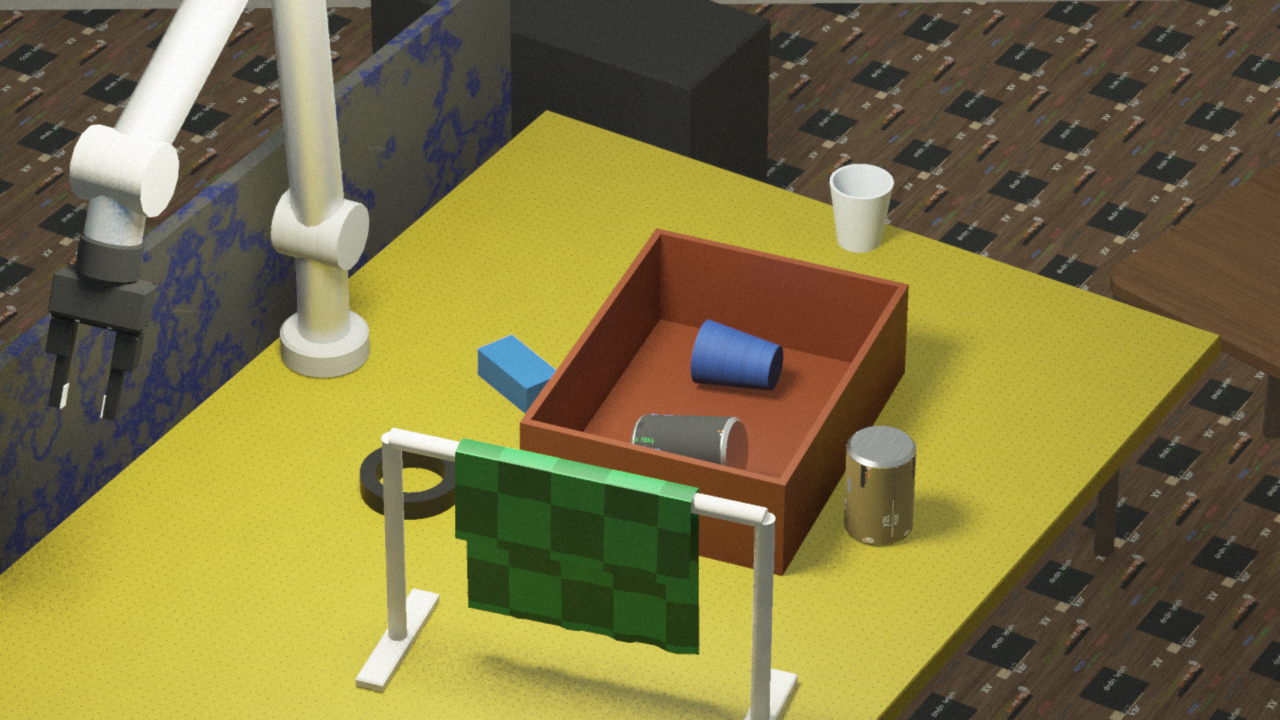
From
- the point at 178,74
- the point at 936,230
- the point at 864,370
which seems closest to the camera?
the point at 178,74

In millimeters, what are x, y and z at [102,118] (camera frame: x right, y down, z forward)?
(-841, -378, 7478)

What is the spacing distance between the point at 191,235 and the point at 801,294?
26.84 inches

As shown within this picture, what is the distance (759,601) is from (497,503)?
0.28 m

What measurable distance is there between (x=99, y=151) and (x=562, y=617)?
26.28 inches

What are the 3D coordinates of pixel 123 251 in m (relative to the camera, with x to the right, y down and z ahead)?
(-0.518, -0.109, 4.795)

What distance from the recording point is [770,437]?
5.25 meters

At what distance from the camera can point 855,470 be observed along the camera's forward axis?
5.05 meters

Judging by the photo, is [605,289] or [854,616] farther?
[605,289]

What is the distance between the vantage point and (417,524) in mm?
5123

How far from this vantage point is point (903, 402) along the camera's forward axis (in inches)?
209.02

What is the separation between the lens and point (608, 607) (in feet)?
15.92

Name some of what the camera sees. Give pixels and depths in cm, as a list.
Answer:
- block (514,371): 529.1 cm
- can (879,485): 504.5 cm

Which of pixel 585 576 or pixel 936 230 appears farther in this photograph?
pixel 936 230

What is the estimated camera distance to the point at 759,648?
4.78 metres

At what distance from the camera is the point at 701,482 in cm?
502.3

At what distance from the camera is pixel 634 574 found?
187.98 inches

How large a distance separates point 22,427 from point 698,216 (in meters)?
0.92
